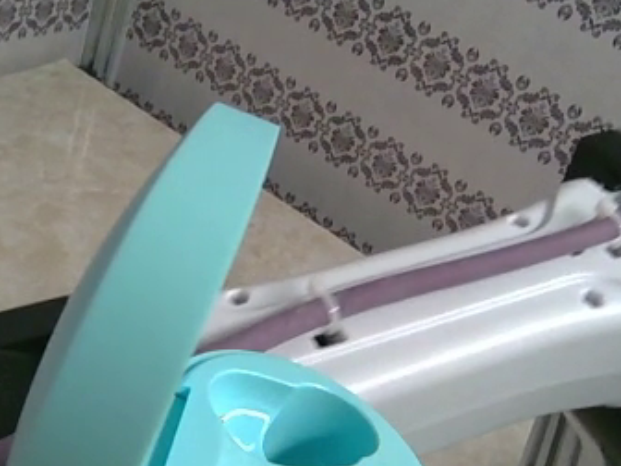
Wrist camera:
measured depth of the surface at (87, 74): 0.993 metres
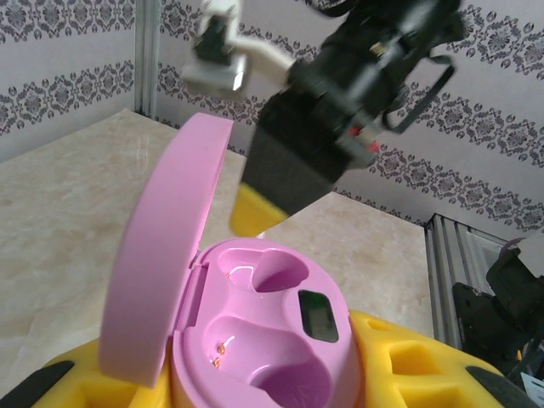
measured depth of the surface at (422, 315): 0.486 metres
